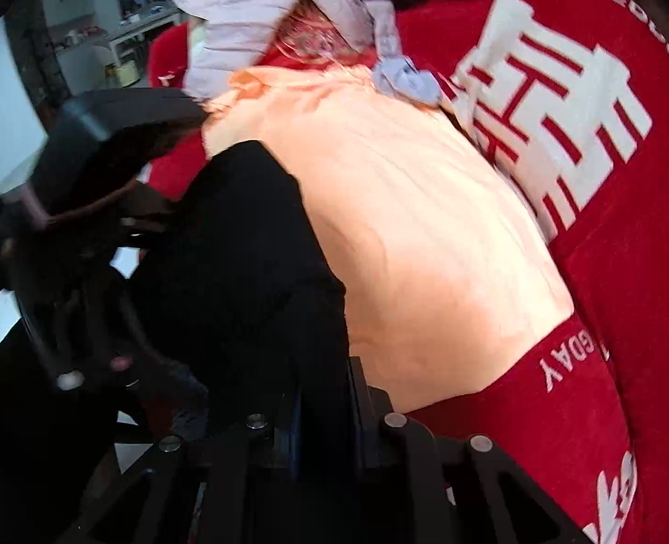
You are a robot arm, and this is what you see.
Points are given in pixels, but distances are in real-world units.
distance from the spot at pixel <398, 127> to the spot at pixel <101, 248>: 0.378 metres
distance from the spot at pixel <560, 372> to the spot at pixel <482, 369>: 0.104 metres
distance from the spot at pixel <127, 219> to the spot at pixel <497, 237>: 0.341 metres
range to the spot at pixel <497, 237>: 0.287 metres
depth reading for the spot at pixel <127, 219>: 0.121 metres
